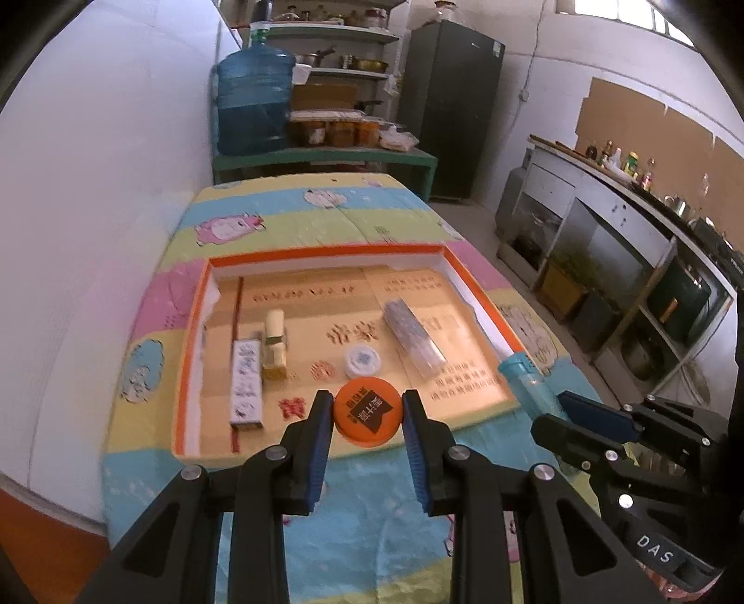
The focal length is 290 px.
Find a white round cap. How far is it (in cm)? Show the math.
Location: (362, 361)
Edges: (345, 362), (380, 357)
Size in pixels = √((380 - 345)² + (362 - 357)²) = 35 px
Actual size ≈ 3.0 cm
Distance = focal length · actual size / size in pixels = 290 · 3.0 / 35 = 24.9 cm
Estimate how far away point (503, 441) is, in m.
0.210
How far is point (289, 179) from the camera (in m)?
0.598
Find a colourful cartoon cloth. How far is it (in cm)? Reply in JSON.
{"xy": [372, 534], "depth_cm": 15.2}
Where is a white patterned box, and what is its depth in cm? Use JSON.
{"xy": [246, 383], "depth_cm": 20.6}
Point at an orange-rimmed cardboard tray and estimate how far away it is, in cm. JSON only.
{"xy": [195, 325], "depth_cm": 22.6}
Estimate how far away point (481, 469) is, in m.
0.070
